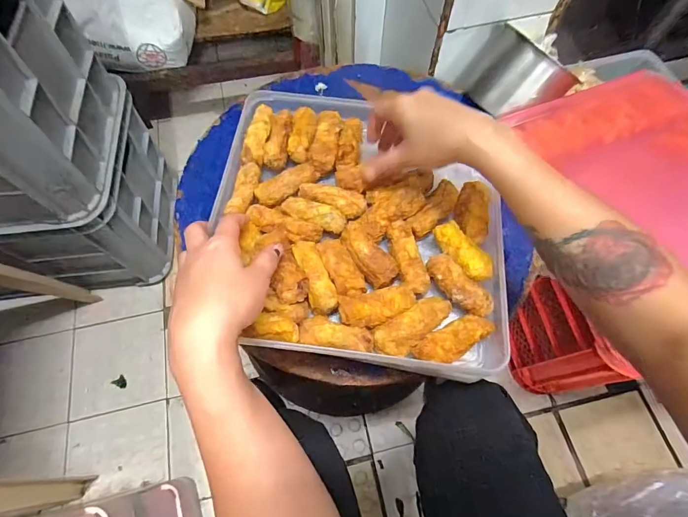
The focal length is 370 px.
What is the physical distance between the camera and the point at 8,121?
0.473 metres

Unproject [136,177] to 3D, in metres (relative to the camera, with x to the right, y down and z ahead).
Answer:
(-0.446, -0.174, 0.789)

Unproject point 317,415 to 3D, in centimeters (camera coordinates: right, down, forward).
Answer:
(-5.8, 33.6, 78.6)

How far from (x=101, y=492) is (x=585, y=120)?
1058 mm

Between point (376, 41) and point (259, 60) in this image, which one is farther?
point (259, 60)

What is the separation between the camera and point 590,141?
0.495 metres

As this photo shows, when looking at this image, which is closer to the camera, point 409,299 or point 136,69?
point 409,299

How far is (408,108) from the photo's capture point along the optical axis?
0.346m

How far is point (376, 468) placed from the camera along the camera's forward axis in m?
0.737

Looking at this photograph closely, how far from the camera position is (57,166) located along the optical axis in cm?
56.3

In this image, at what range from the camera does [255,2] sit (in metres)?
1.033

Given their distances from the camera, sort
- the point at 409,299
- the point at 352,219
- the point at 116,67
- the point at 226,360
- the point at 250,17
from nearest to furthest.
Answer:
the point at 226,360, the point at 409,299, the point at 352,219, the point at 116,67, the point at 250,17

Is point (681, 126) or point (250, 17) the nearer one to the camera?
point (681, 126)

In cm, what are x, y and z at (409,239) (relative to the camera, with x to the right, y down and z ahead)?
(6.9, -2.0, 38.6)

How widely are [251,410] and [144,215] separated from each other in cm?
68.2

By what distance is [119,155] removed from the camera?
0.698m

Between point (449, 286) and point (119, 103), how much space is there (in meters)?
0.738

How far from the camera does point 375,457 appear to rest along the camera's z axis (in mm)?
745

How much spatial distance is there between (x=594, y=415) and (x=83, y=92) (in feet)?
3.805

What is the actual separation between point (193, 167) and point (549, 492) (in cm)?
56.3

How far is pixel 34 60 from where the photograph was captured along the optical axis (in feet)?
1.687

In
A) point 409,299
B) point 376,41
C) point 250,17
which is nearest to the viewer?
point 409,299

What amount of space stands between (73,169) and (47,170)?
1.39 inches
